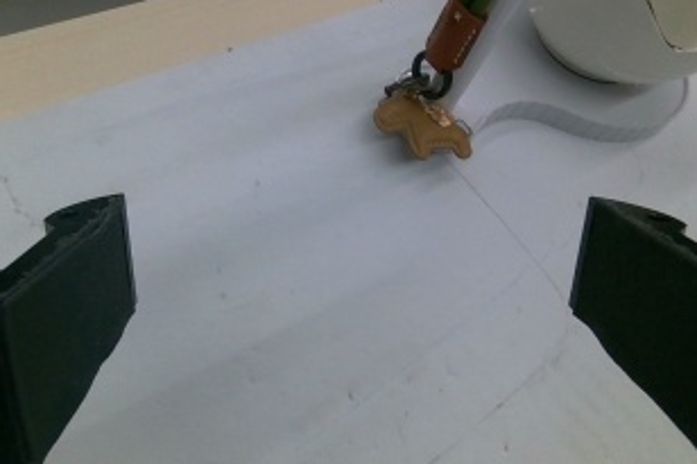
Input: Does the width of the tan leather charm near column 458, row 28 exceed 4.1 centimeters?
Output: Nope.
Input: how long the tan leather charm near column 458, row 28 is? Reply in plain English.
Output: Looks like 3.4 centimeters.
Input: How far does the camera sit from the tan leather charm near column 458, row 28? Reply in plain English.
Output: The tan leather charm near column 458, row 28 sits about 23.2 centimeters away.
